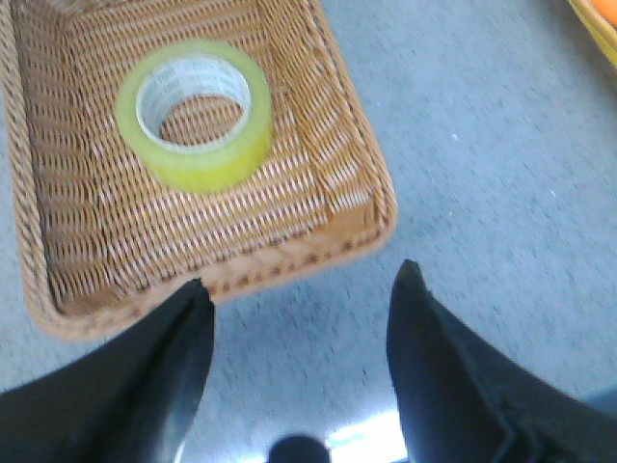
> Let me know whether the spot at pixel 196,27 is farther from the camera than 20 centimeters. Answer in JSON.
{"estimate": true}
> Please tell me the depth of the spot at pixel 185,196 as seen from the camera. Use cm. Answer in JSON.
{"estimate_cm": 37.6}
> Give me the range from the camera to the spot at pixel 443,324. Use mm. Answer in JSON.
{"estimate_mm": 92}
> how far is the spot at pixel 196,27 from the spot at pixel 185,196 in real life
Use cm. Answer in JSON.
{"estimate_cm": 16.5}
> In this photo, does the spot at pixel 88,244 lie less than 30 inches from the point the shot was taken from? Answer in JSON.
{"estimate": true}
